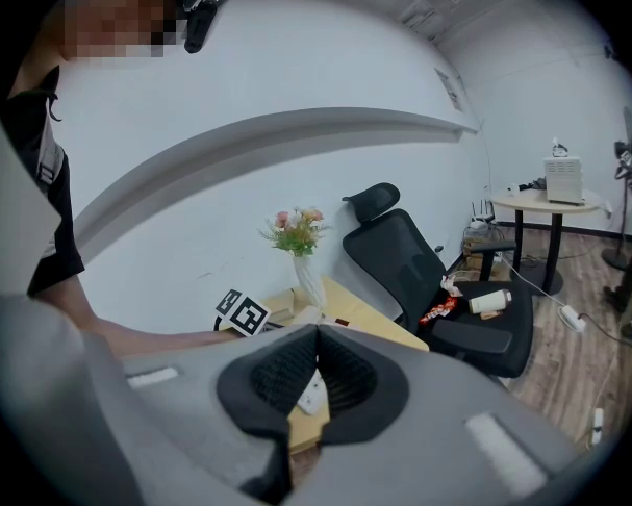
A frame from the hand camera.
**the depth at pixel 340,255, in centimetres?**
Its depth is about 88.6 centimetres.

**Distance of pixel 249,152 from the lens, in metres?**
0.623 metres or so.

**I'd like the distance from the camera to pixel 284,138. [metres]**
I'd estimate 0.669 metres.

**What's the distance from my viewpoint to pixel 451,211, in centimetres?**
Roughly 131.8 centimetres from the viewpoint.

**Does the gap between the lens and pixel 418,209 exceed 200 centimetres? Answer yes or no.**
No

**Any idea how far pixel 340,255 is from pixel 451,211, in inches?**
Just about 56.3 inches.

